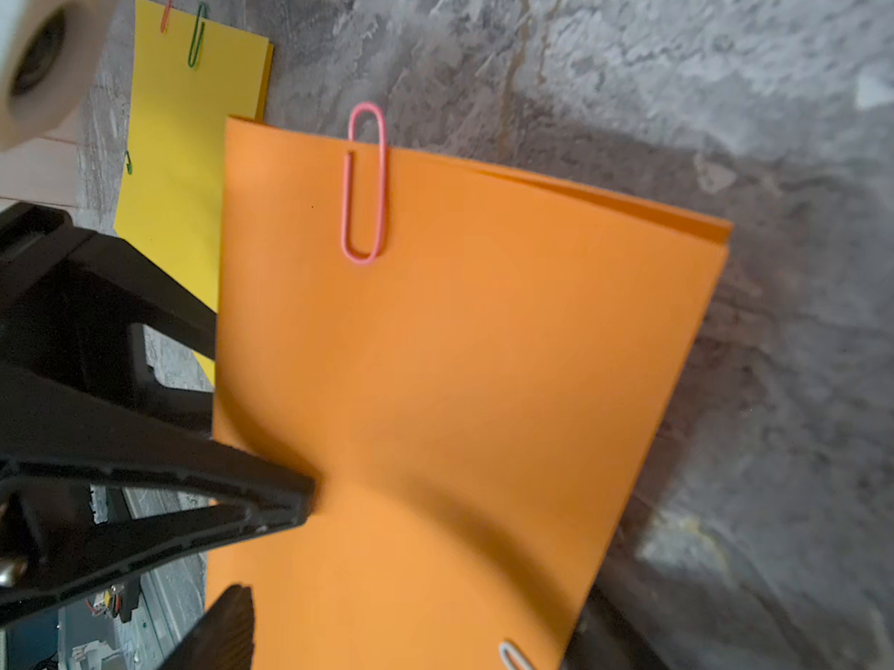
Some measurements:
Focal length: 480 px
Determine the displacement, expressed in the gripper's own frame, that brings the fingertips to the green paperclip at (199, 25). left 0.106 metres, up 0.110 metres, forward 0.208 metres
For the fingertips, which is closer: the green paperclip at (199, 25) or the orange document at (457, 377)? the orange document
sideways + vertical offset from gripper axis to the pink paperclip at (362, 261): left 0.012 metres, up 0.054 metres
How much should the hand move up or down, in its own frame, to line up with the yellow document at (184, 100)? up 0.079 metres
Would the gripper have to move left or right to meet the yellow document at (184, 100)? left
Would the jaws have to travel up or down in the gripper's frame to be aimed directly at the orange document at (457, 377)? up
